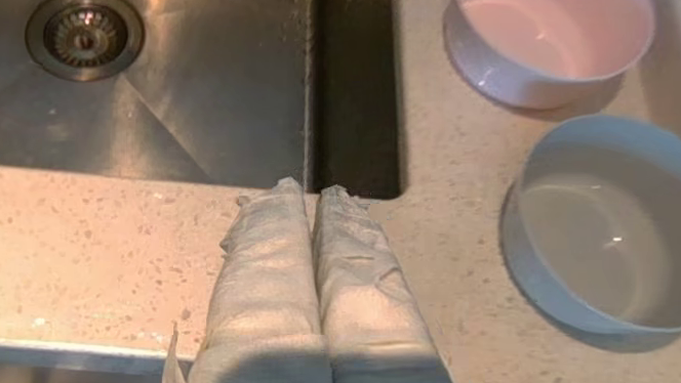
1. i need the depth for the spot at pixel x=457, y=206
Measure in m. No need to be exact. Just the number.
0.40
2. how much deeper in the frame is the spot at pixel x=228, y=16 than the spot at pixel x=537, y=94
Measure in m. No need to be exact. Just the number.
0.31
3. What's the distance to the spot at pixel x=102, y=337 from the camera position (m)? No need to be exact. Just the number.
0.30
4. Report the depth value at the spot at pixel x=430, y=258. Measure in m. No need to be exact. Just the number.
0.38
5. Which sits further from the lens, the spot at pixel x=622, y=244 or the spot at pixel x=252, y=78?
spot at pixel x=252, y=78
